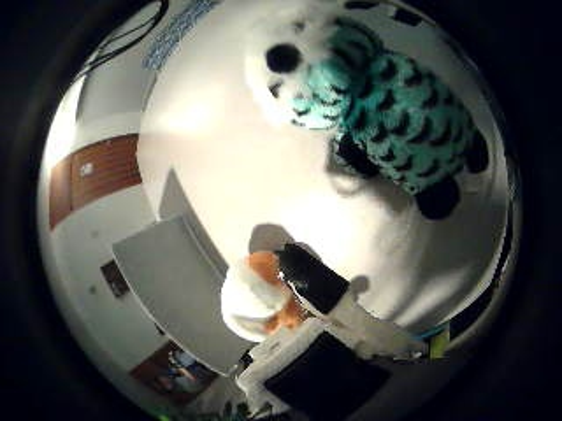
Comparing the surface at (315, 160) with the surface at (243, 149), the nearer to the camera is the surface at (315, 160).
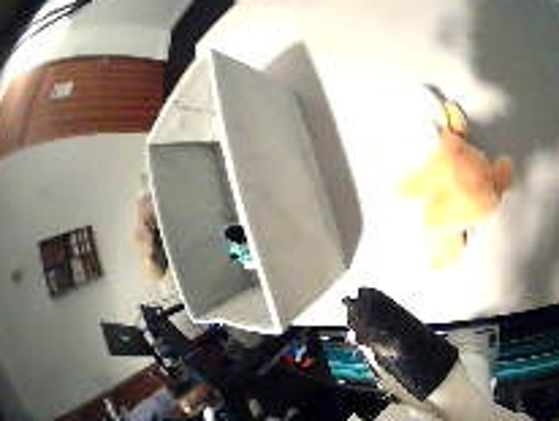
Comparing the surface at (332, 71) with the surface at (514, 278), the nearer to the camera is the surface at (514, 278).
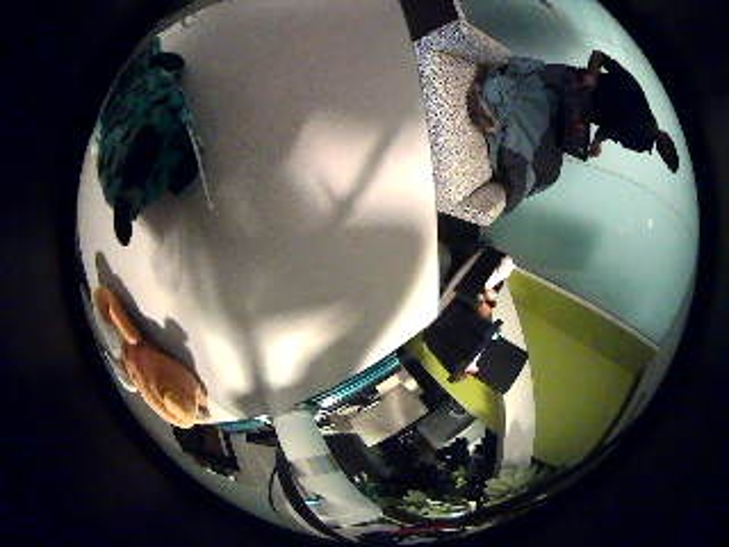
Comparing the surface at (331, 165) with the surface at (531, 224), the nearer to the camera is the surface at (331, 165).
